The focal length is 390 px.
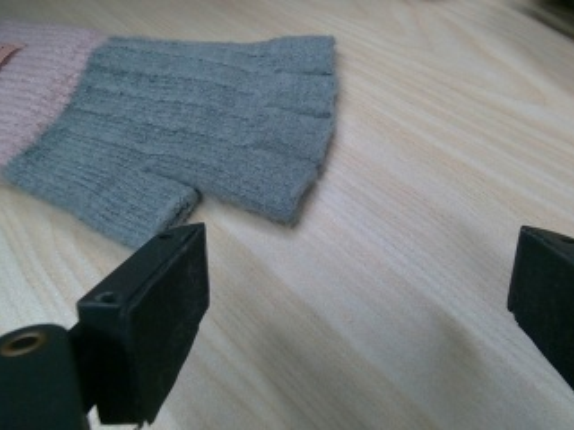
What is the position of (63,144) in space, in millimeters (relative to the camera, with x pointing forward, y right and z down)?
(154, -84, -27)

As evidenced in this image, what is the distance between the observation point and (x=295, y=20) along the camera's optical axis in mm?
195

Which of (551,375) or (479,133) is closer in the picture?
(551,375)

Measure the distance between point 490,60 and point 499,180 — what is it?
68mm

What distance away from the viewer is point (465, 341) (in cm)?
11.3

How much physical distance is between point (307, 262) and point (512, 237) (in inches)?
2.80

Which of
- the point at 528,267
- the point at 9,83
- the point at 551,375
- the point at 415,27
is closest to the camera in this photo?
the point at 528,267

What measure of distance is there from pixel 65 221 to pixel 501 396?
156 millimetres

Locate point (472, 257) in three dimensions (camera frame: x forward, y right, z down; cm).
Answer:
(12.6, 6.3, 1.4)

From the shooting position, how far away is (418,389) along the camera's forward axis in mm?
108

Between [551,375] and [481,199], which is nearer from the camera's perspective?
[551,375]

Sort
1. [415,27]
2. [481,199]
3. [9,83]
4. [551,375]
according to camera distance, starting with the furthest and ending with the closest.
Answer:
[415,27] > [9,83] > [481,199] > [551,375]

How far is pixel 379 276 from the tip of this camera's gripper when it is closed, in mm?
24

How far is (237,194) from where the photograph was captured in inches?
5.43

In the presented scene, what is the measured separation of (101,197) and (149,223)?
0.071 ft

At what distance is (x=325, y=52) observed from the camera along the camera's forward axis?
168mm

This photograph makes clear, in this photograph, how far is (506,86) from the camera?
162mm

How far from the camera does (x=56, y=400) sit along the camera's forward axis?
0.050m

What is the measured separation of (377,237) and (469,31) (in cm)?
12.3

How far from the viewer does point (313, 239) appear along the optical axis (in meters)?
0.135

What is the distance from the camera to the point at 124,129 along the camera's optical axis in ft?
0.506

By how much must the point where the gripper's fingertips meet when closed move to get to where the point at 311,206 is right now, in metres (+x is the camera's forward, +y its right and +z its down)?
(0.031, -0.010, -0.009)

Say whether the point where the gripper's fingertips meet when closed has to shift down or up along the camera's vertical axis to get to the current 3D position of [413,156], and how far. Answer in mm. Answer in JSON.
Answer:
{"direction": "up", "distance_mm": 29}

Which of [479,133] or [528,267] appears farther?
[479,133]

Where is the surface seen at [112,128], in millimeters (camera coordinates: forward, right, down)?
(155, -67, -33)

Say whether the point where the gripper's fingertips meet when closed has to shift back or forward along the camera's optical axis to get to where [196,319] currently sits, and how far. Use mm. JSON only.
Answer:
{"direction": "back", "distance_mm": 23}

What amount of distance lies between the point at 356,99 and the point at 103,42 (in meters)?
0.111
